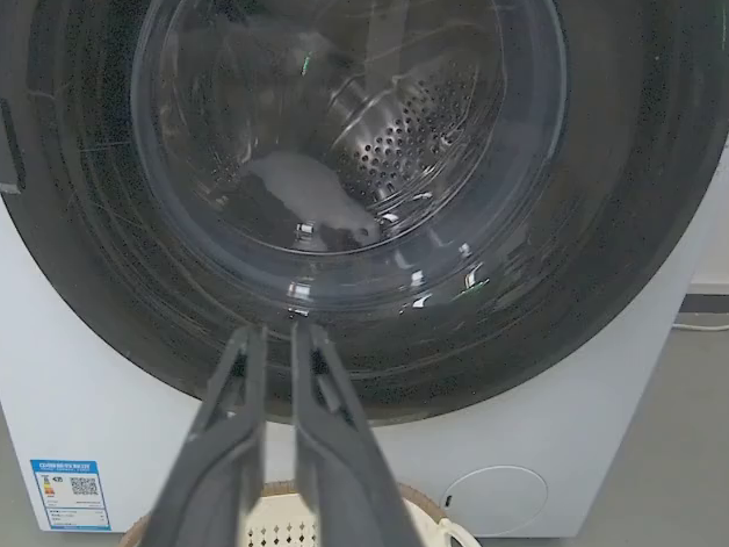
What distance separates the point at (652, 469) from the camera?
81.6 cm
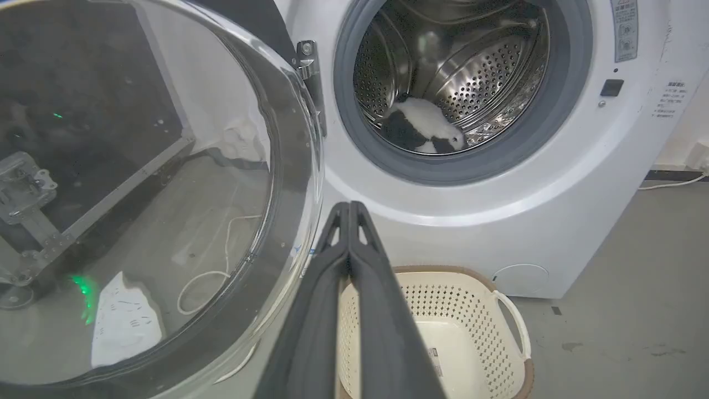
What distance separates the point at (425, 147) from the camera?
62.2 cm
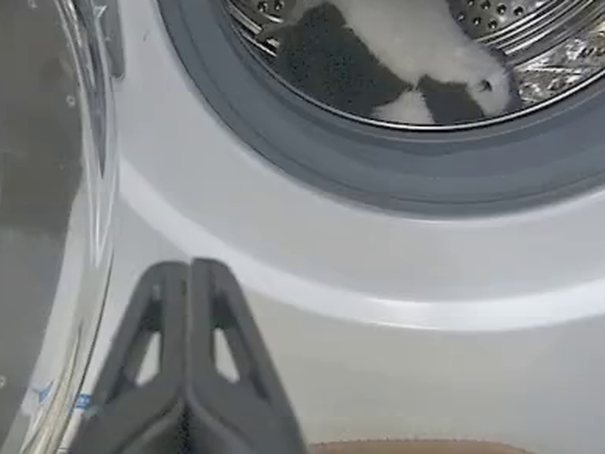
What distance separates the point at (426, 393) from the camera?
55.6 cm
